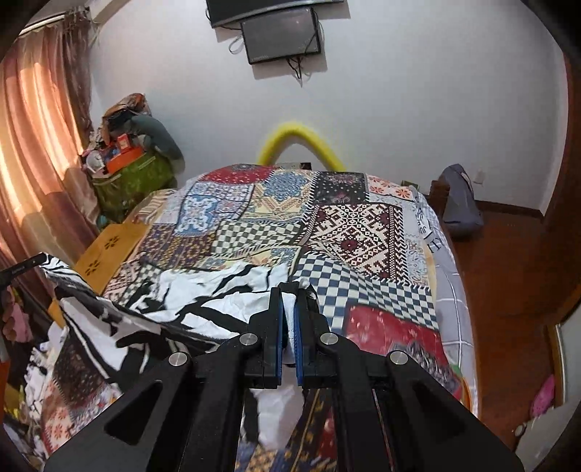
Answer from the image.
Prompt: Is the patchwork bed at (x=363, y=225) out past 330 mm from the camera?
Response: yes

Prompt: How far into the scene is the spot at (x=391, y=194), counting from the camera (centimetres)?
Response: From where the picture was taken, the spot at (x=391, y=194) is about 53.1 cm away.

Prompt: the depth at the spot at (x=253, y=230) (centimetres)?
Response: From the lens, the spot at (x=253, y=230) is about 52.4 cm away.

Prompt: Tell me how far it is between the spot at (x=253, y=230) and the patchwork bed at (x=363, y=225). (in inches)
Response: The distance separating the spot at (x=253, y=230) and the patchwork bed at (x=363, y=225) is roughly 9.9 in.

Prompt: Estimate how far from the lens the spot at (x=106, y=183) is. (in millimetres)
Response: From the lens, the spot at (x=106, y=183) is about 1241 mm away.

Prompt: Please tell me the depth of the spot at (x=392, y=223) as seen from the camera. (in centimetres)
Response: The camera is separated from the spot at (x=392, y=223) by 46.0 cm.

